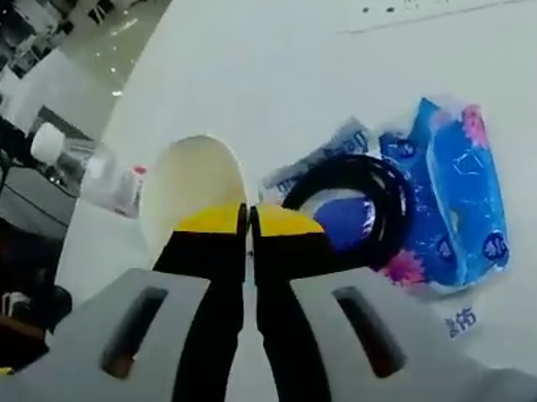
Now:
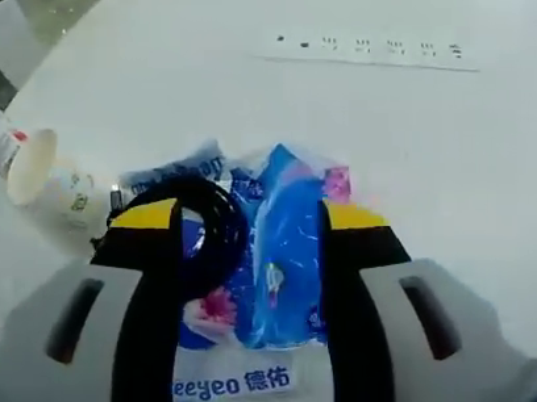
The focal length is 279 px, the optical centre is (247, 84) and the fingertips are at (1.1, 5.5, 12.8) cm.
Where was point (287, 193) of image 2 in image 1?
[438, 141]
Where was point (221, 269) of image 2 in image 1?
[396, 234]
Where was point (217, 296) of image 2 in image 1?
[401, 259]
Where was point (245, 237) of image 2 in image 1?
[412, 195]
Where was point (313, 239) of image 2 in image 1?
[474, 174]
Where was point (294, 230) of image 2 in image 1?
[453, 172]
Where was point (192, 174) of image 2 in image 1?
[339, 154]
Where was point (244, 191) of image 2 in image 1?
[394, 153]
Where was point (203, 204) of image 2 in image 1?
[359, 179]
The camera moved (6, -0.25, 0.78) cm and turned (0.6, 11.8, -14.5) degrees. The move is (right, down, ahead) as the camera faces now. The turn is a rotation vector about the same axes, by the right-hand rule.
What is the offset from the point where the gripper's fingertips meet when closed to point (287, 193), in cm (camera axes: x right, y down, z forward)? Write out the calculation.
Same point in image 1: (438, 141)
Lens distortion: too large to triangulate
Depth by eye ≈ 16.7 cm
Right of the camera ≈ 2.5 cm
Down from the camera ≈ 7.0 cm
From the fingertips = (right, down, depth) - fingertips = (2.5, 7.0, 16.7) - (1.1, 5.5, 12.8) = (1.4, 1.5, 3.9) cm
Between the fingers? no
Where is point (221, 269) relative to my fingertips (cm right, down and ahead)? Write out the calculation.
Same point in image 1: (396, 234)
Lens distortion: too large to triangulate
Depth by eye ≈ 16.1 cm
Right of the camera ≈ -1.8 cm
Down from the camera ≈ 12.9 cm
From the fingertips = (right, down, depth) - fingertips = (-1.8, 12.9, 16.1) - (1.1, 5.5, 12.8) = (-2.9, 7.4, 3.3) cm
Between the fingers? no
